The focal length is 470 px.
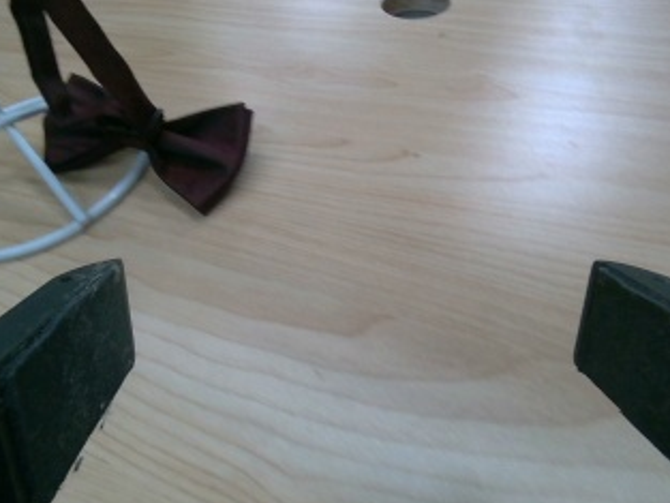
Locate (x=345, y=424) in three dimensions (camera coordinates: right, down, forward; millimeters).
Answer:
(4, 59, 158)

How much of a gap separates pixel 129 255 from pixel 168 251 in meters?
0.018

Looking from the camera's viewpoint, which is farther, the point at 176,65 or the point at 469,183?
the point at 176,65

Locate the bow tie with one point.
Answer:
[153, 140]

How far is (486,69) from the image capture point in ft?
0.911

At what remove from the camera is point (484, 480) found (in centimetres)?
14.5

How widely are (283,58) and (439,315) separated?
0.208m

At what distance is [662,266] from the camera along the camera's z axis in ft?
0.615

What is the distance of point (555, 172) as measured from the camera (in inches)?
8.77

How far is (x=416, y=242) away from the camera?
203 millimetres

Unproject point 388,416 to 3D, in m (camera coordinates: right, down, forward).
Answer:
(0.018, 0.056, 0.159)

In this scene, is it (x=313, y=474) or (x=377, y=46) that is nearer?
(x=313, y=474)

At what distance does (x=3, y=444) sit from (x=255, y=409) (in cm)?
11.2

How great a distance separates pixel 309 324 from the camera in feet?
0.599

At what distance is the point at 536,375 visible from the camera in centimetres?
16.4

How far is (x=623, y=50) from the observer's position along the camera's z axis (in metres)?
0.278

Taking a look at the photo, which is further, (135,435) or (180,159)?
(180,159)

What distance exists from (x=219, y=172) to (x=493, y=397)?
0.154m
